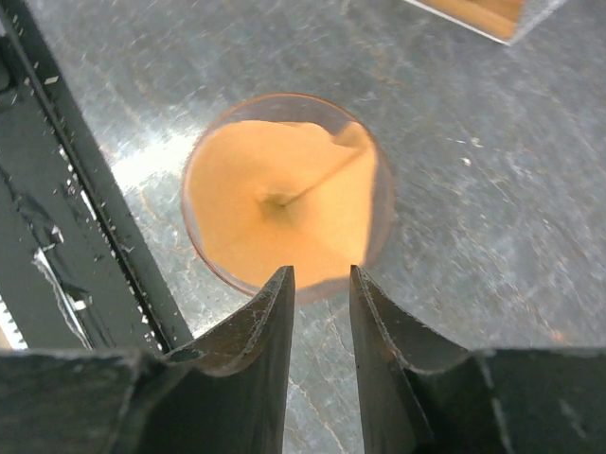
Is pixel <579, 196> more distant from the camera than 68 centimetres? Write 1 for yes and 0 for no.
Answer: 0
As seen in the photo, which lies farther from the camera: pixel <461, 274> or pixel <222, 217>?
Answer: Pixel <461, 274>.
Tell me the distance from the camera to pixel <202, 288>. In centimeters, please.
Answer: Approximately 43.3 centimetres.
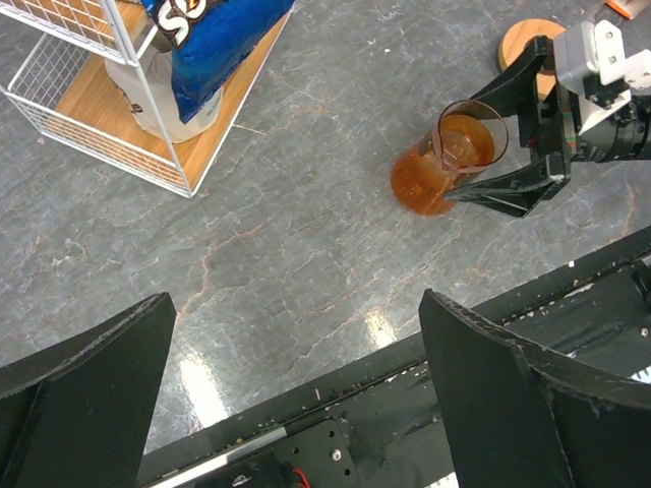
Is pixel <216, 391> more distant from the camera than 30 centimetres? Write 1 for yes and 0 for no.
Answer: 1
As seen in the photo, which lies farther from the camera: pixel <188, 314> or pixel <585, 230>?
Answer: Pixel <585, 230>.
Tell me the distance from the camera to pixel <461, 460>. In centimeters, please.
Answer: Approximately 11.4 centimetres.
